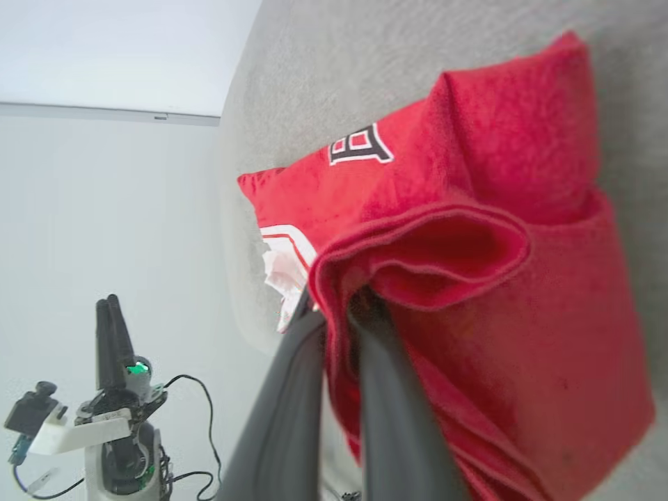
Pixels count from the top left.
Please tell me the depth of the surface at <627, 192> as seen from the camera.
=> ~11.1 cm
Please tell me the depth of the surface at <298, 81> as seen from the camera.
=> ~32.9 cm
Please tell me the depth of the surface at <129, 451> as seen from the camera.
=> ~30.9 cm
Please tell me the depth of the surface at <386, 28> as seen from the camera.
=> ~20.7 cm
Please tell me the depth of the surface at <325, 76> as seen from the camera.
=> ~28.4 cm
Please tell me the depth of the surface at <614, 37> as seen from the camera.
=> ~10.7 cm
